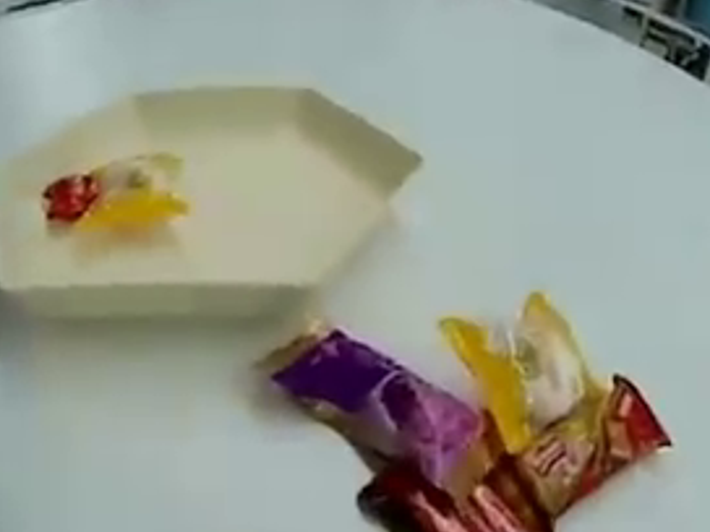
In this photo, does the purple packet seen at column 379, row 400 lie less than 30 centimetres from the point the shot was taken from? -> Yes.
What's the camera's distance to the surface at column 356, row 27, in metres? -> Roughly 0.639 metres from the viewpoint.
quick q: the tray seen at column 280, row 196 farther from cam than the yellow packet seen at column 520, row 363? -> Yes.
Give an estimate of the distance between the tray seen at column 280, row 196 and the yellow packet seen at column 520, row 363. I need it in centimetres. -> 15.7 centimetres or so.
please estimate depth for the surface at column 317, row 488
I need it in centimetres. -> 16.1 centimetres or so.
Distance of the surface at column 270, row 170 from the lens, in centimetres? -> It's about 30.7 centimetres away.
